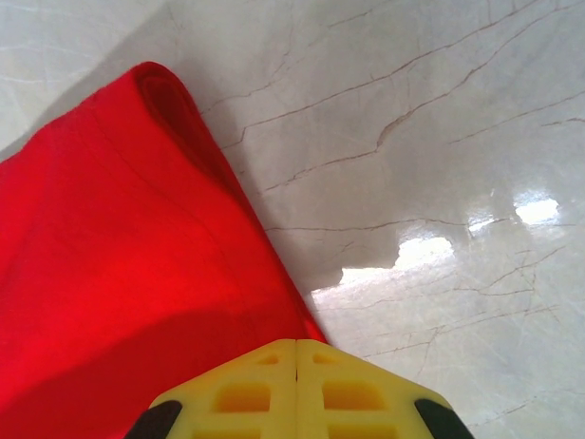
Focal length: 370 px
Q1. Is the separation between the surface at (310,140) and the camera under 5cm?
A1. No

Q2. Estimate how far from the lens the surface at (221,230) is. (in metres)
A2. It's about 0.104m away.

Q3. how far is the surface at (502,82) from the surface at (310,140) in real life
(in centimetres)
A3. Somewhere around 4.5cm.

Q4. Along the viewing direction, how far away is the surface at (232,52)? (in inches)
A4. Somewhere near 3.5in.

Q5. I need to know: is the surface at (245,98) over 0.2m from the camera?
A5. No

